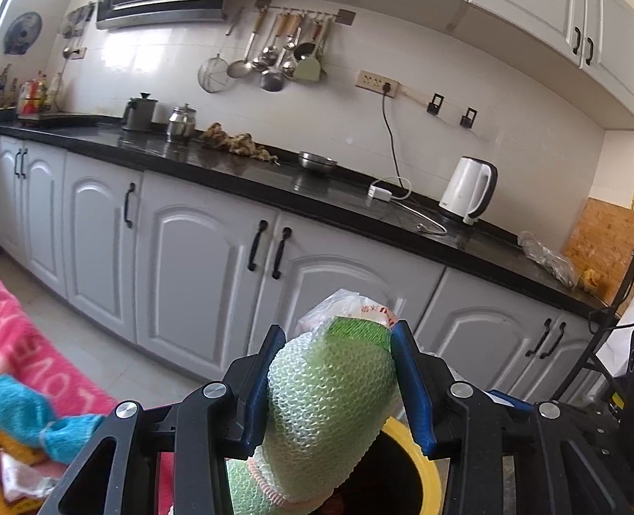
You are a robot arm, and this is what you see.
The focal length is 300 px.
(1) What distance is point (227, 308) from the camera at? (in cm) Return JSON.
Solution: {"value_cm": 77}
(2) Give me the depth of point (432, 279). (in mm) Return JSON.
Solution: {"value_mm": 649}
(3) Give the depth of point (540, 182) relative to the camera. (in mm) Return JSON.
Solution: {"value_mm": 1009}
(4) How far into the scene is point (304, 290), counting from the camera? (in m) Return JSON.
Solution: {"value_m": 0.71}
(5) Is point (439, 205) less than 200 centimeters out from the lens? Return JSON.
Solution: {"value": true}
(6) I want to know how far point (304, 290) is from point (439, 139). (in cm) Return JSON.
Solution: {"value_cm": 80}
